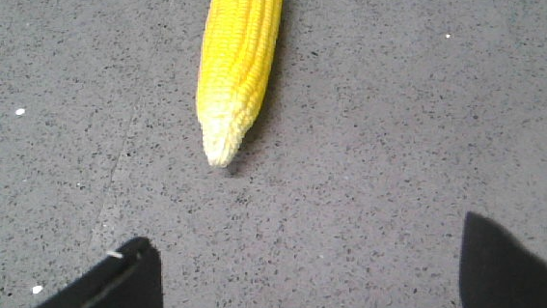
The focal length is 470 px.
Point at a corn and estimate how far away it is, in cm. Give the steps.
Location: (240, 35)
Edge pixels: (202, 53), (270, 66)
Apparent size = sqrt((270 - 202)^2 + (66 - 53)^2) = 69 px
Real size ≈ 4.5 cm
Depth = focal length * real size / apparent size = 470 * 4.5 / 69 = 30.7 cm
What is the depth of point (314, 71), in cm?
35.2
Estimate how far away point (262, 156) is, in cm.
30.9
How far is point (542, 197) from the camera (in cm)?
29.1
